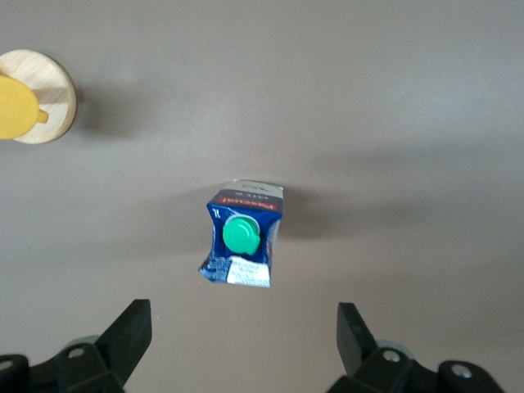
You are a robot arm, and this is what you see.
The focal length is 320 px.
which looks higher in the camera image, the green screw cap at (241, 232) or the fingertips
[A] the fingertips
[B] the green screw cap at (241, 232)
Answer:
[B]
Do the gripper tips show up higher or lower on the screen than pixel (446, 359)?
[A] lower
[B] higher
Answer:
[B]
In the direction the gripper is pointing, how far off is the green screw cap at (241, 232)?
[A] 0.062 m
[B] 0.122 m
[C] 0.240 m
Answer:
[B]
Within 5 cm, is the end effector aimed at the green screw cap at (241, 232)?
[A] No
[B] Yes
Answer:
[B]
